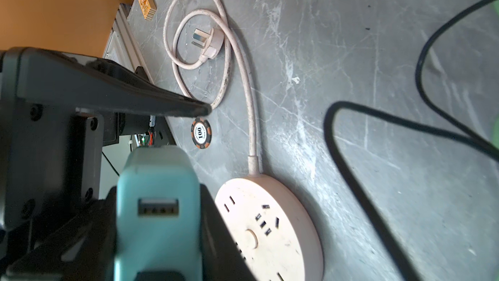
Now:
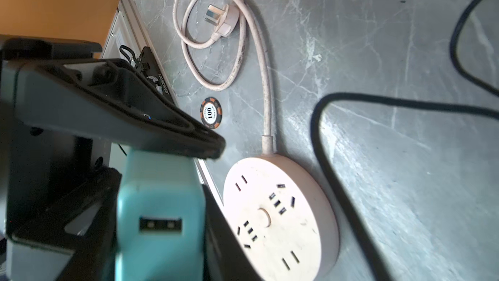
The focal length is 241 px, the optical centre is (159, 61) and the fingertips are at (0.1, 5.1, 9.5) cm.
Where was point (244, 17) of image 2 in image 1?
[228, 40]
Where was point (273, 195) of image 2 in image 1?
[259, 216]
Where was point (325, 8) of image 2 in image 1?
[301, 33]
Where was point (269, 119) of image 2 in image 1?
[254, 139]
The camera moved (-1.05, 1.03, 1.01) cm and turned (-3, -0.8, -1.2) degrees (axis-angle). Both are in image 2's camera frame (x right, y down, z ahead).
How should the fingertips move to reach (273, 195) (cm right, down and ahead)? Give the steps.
Same point in image 1: (259, 216)
Lens distortion: small
Without the rotation = (259, 216) rotated by (3, 0.8, 1.2) degrees = (257, 202)
Parallax in x = 257 - 273 = -16 px
Pixels from centre = 257 - 159 = 98 px
Depth = (focal length × move right - pixels from centre × move ahead) / parallax = (241 × (-1.05) - 98 × 1.01) / (-16) = (-253.05 - 98.98) / (-16) = -352.03 / (-16) = 22.0 cm
Right of the camera ≈ 10.4 cm
Down from the camera ≈ 11.5 cm
Offset = (right, down, depth) - fingertips = (10.4, 11.5, 22.0) - (0.1, 5.1, 9.5) = (10.3, 6.4, 12.5) cm
Between the fingers? no
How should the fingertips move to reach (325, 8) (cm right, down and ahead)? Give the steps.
Same point in image 1: (301, 33)
Lens distortion: small
Without the rotation = (301, 33) rotated by (3, 0.8, 1.2) degrees = (307, 23)
Parallax in x = 307 - 325 = -18 px
Pixels from centre = 307 - 159 = 148 px
Depth = (focal length × move right - pixels from centre × move ahead) / parallax = (241 × (-1.05) - 148 × 1.01) / (-18) = (-253.05 - 149.48) / (-18) = -402.53 / (-18) = 22.4 cm
Right of the camera ≈ 15.5 cm
Down from the camera ≈ -4.5 cm
Offset = (right, down, depth) - fingertips = (15.5, -4.5, 22.4) - (0.1, 5.1, 9.5) = (15.4, -9.6, 12.9) cm
Between the fingers? no
